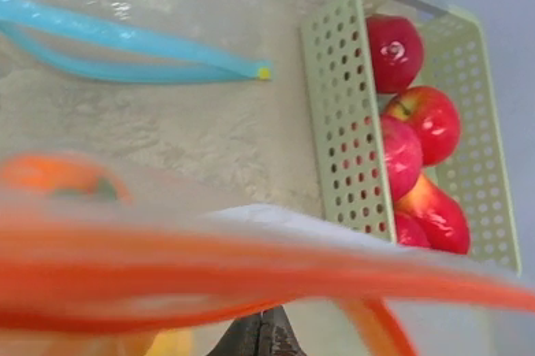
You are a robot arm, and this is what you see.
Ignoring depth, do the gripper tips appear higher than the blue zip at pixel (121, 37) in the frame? no
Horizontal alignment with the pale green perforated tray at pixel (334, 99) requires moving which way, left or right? right
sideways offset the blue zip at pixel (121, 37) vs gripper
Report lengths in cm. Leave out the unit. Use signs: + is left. +8.7
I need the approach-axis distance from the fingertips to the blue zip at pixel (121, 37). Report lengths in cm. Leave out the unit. 20.1
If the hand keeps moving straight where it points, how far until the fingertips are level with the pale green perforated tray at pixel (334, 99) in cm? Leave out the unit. 32.2
